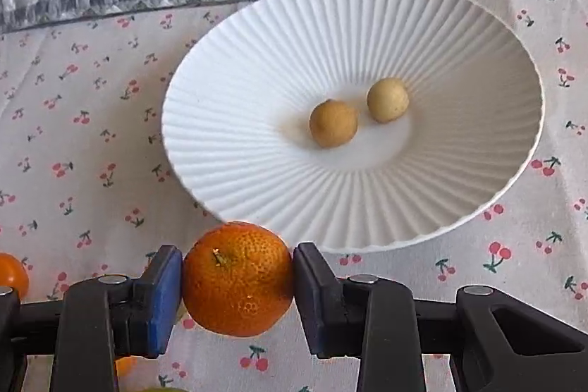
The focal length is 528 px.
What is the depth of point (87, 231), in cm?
30.7
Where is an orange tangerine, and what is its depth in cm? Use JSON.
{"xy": [237, 279], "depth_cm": 12.7}
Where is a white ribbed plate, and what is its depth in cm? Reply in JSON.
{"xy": [239, 136], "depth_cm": 30.6}
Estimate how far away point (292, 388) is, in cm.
21.7
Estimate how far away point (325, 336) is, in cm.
9.5
